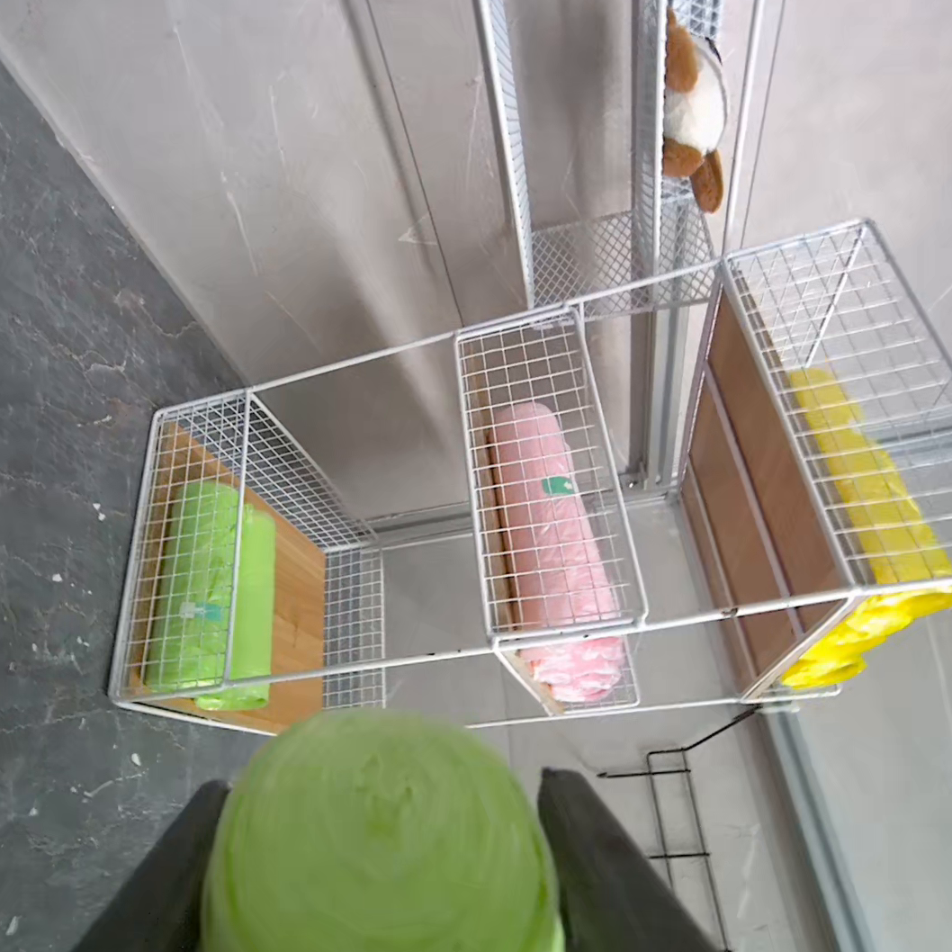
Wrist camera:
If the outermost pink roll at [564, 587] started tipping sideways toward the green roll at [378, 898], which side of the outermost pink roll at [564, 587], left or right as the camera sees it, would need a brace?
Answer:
left
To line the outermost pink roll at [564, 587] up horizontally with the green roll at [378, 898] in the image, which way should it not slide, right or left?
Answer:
right
